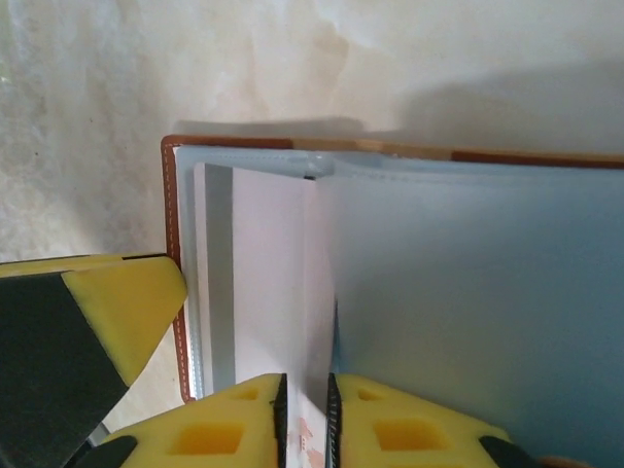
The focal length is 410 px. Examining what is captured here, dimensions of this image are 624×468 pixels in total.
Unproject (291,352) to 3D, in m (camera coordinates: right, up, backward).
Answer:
(-0.005, -0.031, -0.106)

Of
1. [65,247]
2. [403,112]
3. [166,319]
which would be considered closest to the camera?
[403,112]

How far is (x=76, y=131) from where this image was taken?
0.646 ft

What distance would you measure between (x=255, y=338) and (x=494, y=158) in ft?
0.267

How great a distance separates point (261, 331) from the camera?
117 mm

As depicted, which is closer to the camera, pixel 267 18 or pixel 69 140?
pixel 267 18

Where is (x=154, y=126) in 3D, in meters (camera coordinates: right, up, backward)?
(-0.057, 0.040, -0.148)

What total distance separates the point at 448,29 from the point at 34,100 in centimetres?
24.3

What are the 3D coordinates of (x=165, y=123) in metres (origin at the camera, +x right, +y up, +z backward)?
(-0.052, 0.039, -0.143)

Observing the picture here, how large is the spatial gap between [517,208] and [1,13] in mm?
303

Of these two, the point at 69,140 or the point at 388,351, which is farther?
the point at 69,140

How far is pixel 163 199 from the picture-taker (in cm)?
15.4

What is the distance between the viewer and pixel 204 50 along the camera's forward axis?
121mm

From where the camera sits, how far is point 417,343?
0.250 ft

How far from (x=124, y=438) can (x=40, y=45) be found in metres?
0.222

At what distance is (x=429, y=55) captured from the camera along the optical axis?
3.04 inches

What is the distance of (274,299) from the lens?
0.109m

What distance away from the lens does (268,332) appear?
4.48 inches

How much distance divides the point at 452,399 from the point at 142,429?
5.4cm

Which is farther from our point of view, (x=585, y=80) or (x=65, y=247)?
(x=65, y=247)

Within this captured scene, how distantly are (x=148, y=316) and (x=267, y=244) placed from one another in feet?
0.146

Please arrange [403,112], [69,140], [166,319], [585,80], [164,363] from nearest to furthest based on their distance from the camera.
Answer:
[585,80]
[403,112]
[166,319]
[164,363]
[69,140]

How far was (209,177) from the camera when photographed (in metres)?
0.118
